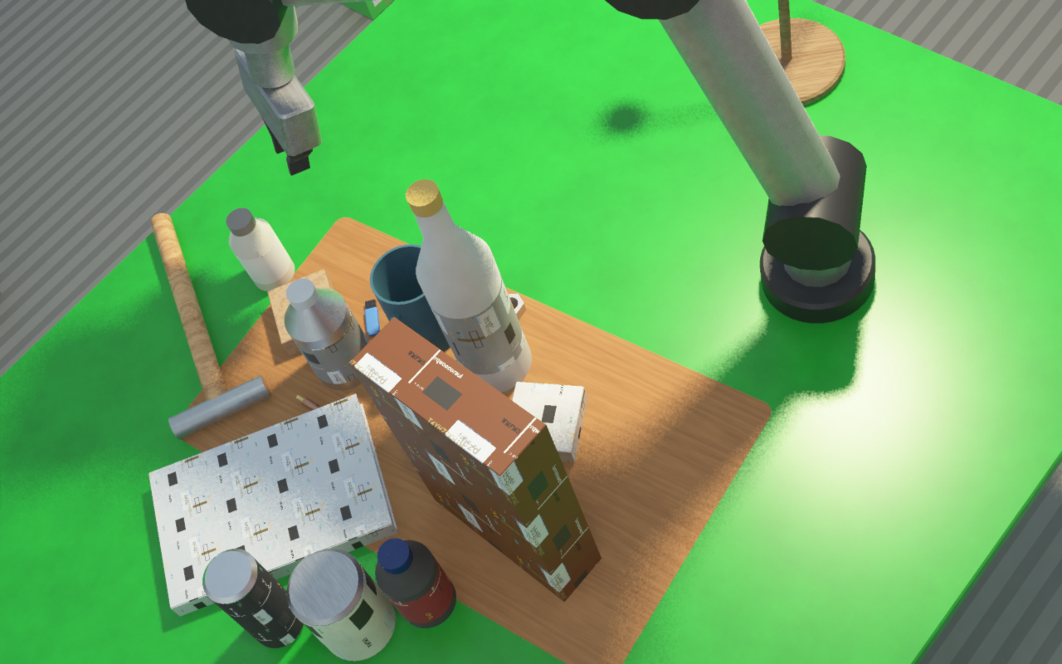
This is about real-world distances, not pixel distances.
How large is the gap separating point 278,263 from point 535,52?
424 mm

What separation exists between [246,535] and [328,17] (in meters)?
1.74

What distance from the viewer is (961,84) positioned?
1495mm

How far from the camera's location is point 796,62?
1.54 meters

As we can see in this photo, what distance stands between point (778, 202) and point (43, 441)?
0.86 meters

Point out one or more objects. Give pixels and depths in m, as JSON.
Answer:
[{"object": "bottle", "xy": [415, 583], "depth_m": 1.209}, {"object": "can", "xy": [341, 604], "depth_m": 1.193}]

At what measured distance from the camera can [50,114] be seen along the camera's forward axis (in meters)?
2.86

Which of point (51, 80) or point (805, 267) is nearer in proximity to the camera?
point (805, 267)

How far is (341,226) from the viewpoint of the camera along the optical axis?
5.151 feet

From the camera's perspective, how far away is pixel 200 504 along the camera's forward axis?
1381 millimetres

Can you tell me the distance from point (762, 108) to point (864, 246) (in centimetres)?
28.5

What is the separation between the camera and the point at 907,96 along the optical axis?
150.2 centimetres

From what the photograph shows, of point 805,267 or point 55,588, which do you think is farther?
point 55,588

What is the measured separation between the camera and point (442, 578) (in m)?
1.25

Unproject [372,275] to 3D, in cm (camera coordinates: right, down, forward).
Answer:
(-16.6, -5.9, 138.8)

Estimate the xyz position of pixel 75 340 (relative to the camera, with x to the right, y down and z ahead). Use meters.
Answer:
(-0.536, 0.010, 1.561)

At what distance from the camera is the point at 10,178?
2.78m
